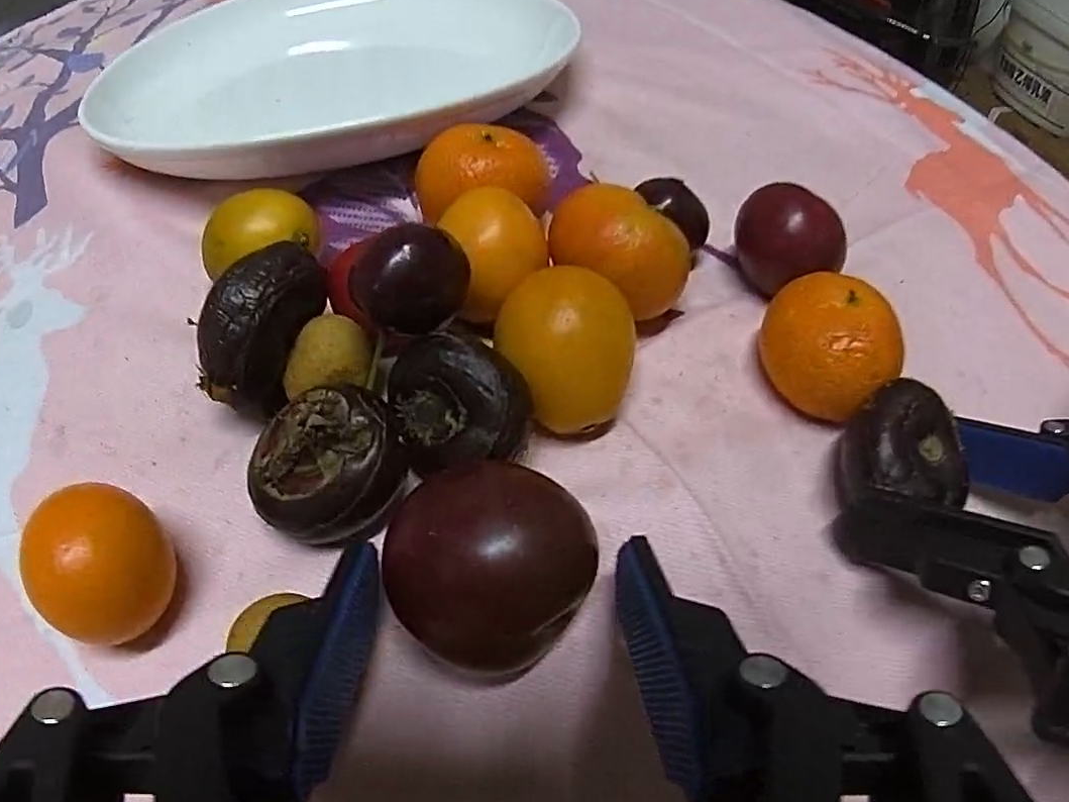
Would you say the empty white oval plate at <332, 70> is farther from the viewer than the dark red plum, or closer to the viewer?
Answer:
farther
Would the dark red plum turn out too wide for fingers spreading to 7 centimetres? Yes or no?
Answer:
No.
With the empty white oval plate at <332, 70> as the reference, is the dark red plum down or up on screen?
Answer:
down
